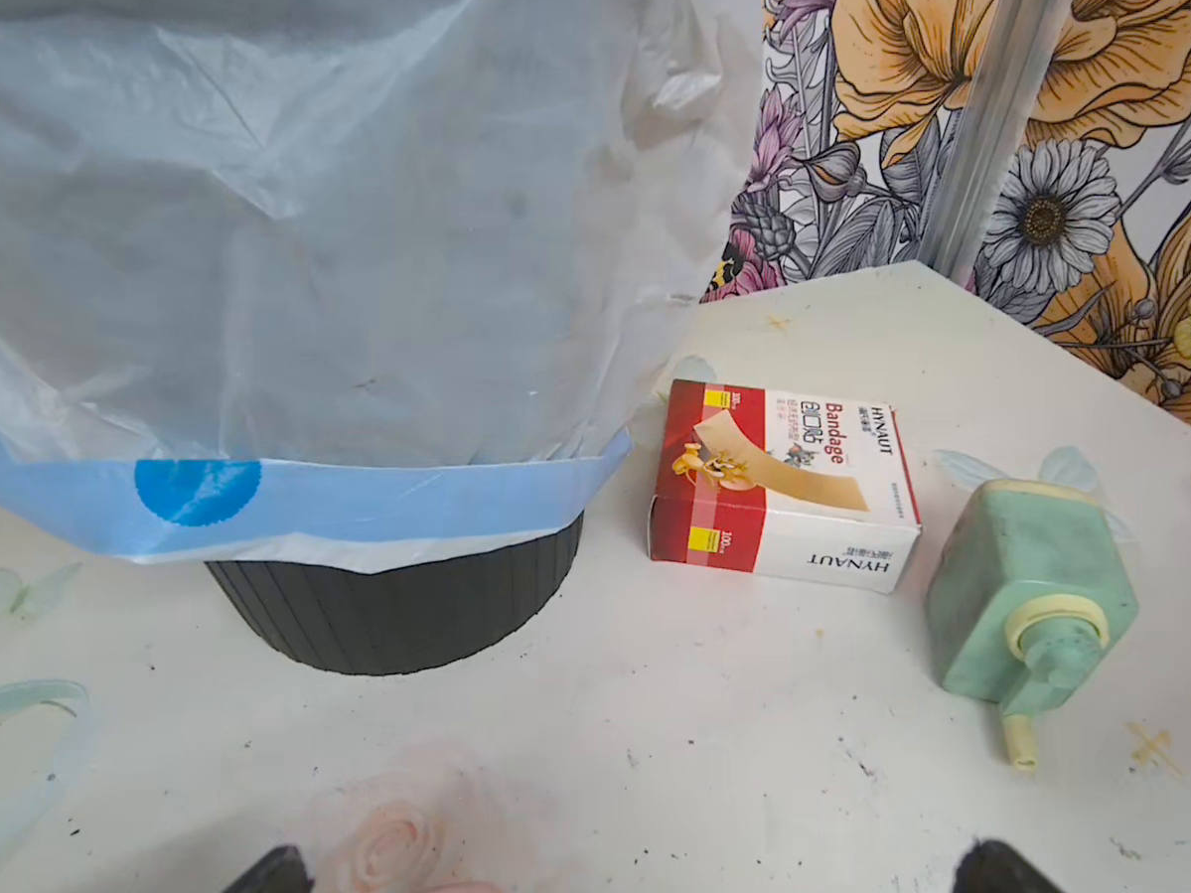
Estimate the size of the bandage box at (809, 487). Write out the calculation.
True size ≈ 13.3 cm
Edge pixels: (658, 466), (915, 502)
Apparent size = √((915 − 658)² + (502 − 466)²) = 260 px
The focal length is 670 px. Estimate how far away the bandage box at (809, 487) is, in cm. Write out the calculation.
Depth = focal length × true size ÷ apparent size = 670 × 13.3 ÷ 260 = 34.3 cm
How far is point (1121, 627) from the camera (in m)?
0.264
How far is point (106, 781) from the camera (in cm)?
26.8
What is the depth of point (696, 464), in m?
0.355
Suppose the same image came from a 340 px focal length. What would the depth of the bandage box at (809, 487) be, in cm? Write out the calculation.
Depth = focal length × true size ÷ apparent size = 340 × 13.3 ÷ 260 = 17.4 cm
